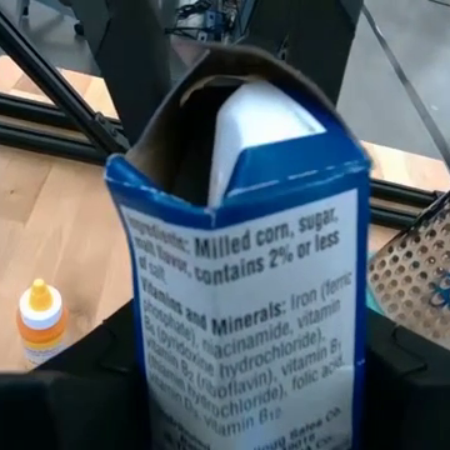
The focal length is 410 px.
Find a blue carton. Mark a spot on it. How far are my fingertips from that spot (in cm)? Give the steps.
Where the fingertips would meet: pixel (241, 292), depth ~ 10.9 cm
Blue carton: pixel (249, 264), depth ~ 5.0 cm
Ahead = object depth - fingertip depth = 5.0 - 10.9 = -5.9 cm
Right of the fingertips ~ -0.5 cm
Down from the fingertips ~ -1.3 cm
Straight-line distance = sqrt(ahead**2 + right**2 + down**2) = sqrt((-5.9)**2 + (-0.5)**2 + (-1.3)**2) = 6.1 cm
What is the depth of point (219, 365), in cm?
5.2
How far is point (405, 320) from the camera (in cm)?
42.2
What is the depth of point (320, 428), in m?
0.06
